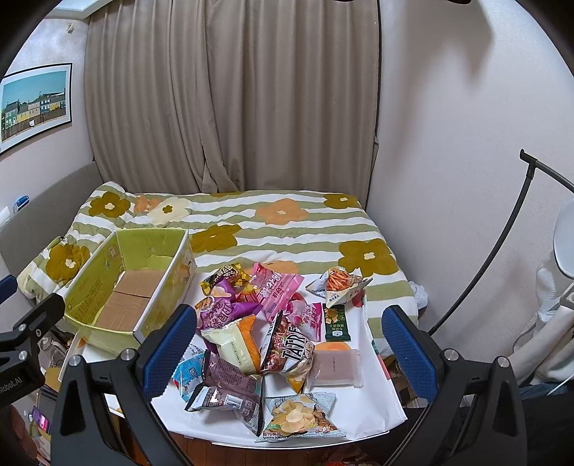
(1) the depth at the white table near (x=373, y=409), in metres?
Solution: Somewhere near 0.266 metres.
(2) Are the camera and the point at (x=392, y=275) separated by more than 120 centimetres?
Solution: no
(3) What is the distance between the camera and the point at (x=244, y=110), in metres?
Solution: Approximately 1.263 metres.
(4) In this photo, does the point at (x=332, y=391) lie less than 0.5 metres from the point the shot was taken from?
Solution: yes
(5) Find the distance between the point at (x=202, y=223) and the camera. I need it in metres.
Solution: It's about 1.114 metres away.
